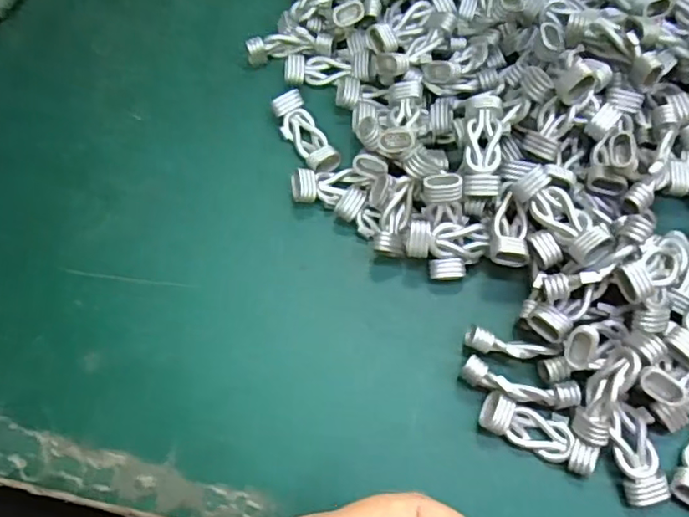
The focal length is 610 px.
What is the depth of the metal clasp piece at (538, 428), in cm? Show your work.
Opposite edges: (481, 407), (598, 456)
Actual size ≈ 4.9 cm
Size in the image = sqrt((598 - 481)^2 + (456 - 407)^2) = 127 px
Distance from the camera = focal length * actual size / size in the image = 610 * 4.9 / 127 = 23.5 cm
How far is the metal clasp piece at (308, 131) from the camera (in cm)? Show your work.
Opposite edges: (278, 96), (328, 172)
Actual size ≈ 4.3 cm
Size in the image = sqrt((328 - 278)^2 + (172 - 96)^2) = 91 px
Distance from the camera = focal length * actual size / size in the image = 610 * 4.3 / 91 = 28.8 cm
